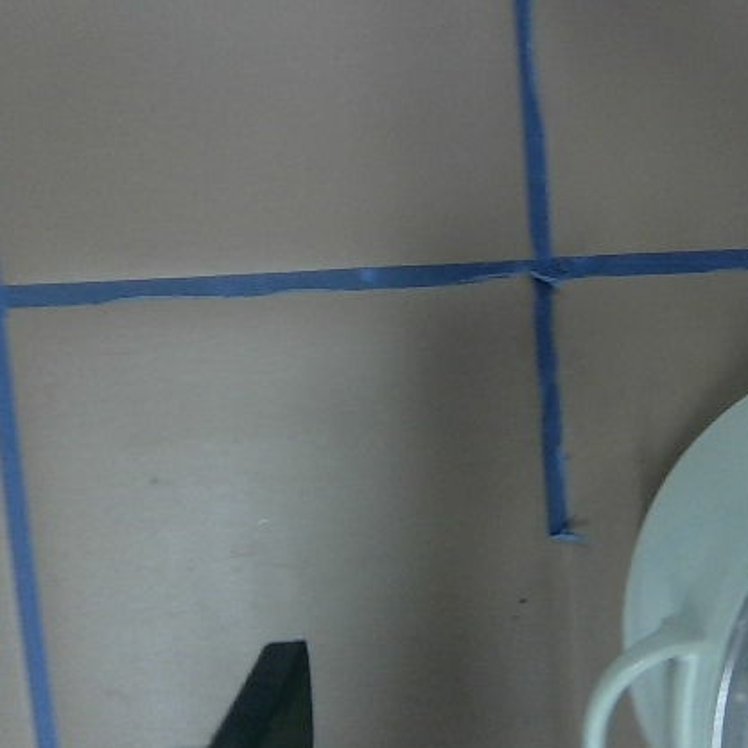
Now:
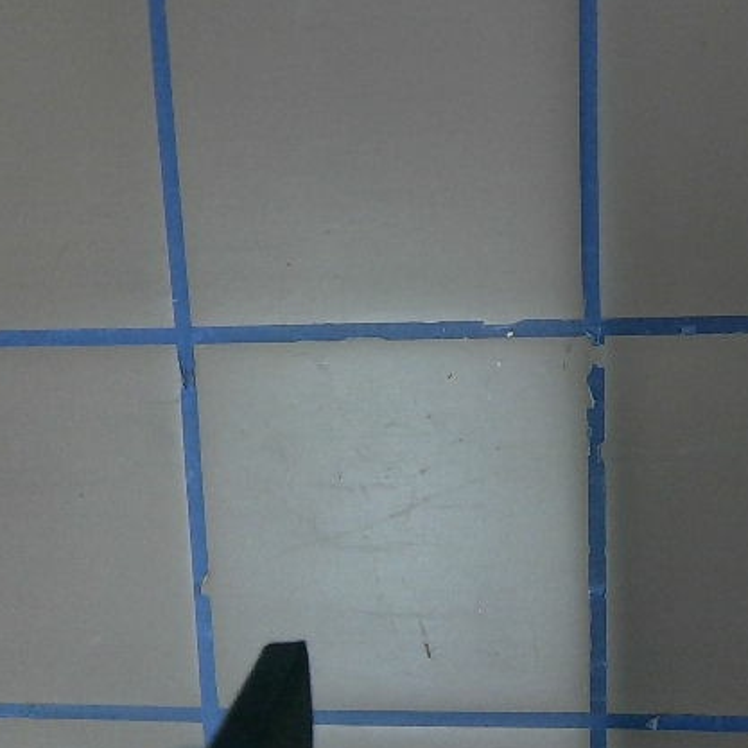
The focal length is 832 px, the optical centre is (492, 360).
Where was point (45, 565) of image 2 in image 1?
out of view
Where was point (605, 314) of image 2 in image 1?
hidden
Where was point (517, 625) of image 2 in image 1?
out of view
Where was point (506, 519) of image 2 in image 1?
out of view
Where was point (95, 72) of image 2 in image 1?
out of view
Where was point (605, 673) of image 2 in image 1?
out of view
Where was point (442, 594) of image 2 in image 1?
out of view
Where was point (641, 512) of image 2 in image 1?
out of view
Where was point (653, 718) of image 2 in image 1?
out of view
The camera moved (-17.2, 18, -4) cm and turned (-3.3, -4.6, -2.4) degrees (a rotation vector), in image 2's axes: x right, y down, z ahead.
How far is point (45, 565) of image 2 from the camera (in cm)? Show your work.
Same point in image 1: out of view, so can't triangulate
Estimated depth ≈ 51.3 cm
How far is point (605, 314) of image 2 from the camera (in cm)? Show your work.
Same point in image 1: hidden, so can't triangulate
Estimated depth ≈ 47.0 cm
